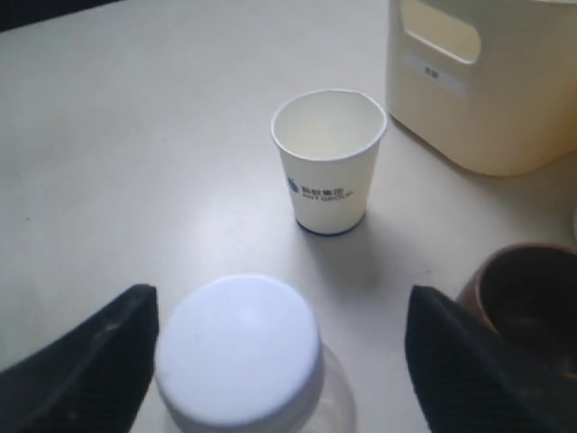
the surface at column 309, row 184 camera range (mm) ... 279
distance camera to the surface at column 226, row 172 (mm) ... 380
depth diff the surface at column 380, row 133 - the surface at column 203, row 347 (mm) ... 160
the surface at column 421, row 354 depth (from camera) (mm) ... 109
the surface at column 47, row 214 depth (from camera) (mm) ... 364
